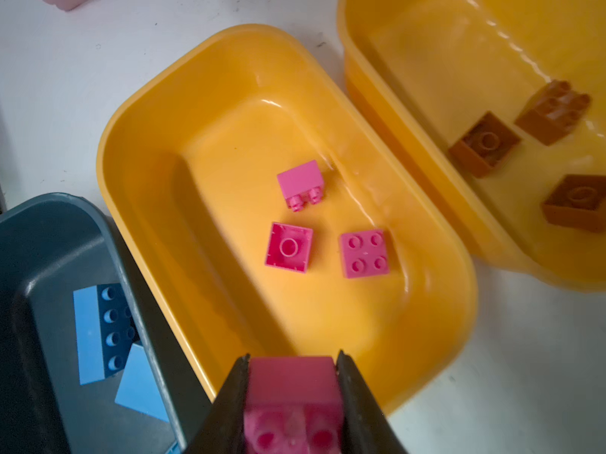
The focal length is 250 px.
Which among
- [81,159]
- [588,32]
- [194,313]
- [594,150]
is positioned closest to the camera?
[194,313]

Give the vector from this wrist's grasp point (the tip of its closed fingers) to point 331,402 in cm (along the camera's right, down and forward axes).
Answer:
(1.2, 0.0, -1.8)

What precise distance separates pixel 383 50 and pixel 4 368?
1.343 feet

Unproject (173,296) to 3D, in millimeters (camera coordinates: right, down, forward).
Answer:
(-82, 41, 158)

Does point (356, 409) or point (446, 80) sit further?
point (446, 80)

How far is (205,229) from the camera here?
0.22 meters

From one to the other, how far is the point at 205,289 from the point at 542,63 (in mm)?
324

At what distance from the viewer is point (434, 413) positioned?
0.20m

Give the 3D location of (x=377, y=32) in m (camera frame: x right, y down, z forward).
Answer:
(0.067, -0.165, 0.233)

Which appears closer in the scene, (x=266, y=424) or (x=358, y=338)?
(x=266, y=424)

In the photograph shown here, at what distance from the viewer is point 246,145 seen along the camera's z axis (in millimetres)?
230

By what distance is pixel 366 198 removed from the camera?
210 mm

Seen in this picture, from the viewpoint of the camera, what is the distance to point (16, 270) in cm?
20.5

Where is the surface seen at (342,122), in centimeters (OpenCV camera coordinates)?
(2.6, -6.7, 17.6)

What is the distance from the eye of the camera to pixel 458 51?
23.1cm

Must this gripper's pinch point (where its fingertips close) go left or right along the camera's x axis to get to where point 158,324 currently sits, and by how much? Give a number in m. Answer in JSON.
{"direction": "left", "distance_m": 0.089}

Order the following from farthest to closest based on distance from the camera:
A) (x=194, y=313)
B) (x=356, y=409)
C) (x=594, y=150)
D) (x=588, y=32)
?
(x=594, y=150) → (x=588, y=32) → (x=194, y=313) → (x=356, y=409)

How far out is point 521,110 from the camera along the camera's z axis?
0.22 meters

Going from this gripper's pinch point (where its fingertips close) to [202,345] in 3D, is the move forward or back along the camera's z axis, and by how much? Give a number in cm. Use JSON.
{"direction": "forward", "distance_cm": 6.0}

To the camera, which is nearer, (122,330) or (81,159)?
(122,330)

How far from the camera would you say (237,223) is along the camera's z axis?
0.22 metres

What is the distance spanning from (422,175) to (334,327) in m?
0.12

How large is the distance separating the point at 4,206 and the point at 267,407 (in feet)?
1.10

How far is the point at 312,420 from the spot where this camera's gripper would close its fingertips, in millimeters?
20

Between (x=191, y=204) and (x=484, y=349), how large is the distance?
26.2cm

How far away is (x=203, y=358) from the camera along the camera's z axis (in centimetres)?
14.9

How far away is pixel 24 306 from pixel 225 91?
253 mm
